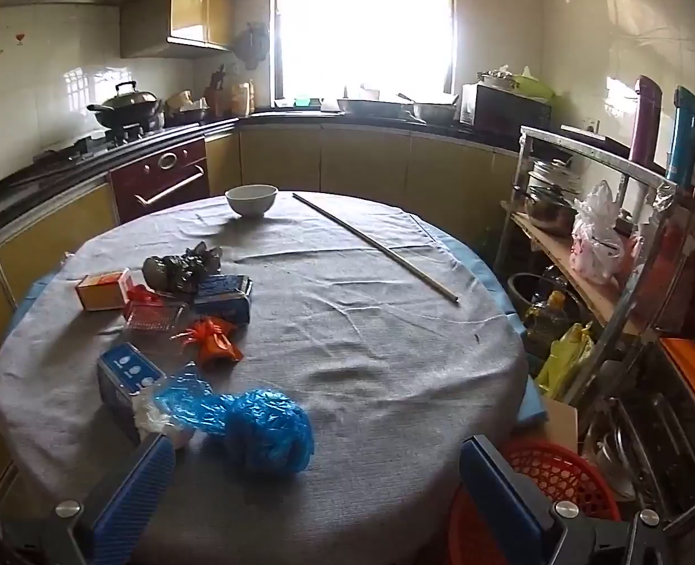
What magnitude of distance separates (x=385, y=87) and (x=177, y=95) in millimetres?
1268

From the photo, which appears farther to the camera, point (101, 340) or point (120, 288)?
point (120, 288)

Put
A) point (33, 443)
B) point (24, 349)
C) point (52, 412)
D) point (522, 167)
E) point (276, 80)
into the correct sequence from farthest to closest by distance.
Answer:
point (276, 80), point (522, 167), point (24, 349), point (52, 412), point (33, 443)

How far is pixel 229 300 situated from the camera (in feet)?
1.299

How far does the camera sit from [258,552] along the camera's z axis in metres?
0.187

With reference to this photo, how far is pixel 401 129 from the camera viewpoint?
1.535 metres

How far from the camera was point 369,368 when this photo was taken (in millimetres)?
364

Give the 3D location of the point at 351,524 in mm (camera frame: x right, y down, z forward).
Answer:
(7, 182, 215)

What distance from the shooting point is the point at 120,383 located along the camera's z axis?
0.249m

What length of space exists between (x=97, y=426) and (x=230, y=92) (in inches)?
87.34

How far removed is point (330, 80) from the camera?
1.981 metres

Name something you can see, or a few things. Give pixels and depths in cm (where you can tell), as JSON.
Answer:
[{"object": "crumpled blue plastic bag", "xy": [266, 427], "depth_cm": 22.3}, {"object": "orange wrapper", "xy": [213, 345], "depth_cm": 34.4}, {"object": "white bowl", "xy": [251, 200], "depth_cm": 68.6}, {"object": "long thin rod", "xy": [376, 245], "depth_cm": 63.4}, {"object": "red mesh basket", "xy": [549, 477]}]

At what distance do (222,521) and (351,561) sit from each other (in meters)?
0.107

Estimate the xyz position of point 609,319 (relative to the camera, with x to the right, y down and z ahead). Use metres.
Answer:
(0.520, 0.046, 0.529)

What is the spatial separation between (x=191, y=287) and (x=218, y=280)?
38 mm

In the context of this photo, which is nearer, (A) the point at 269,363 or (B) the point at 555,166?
(A) the point at 269,363

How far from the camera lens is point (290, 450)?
0.750 ft

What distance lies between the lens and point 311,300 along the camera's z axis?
0.470m
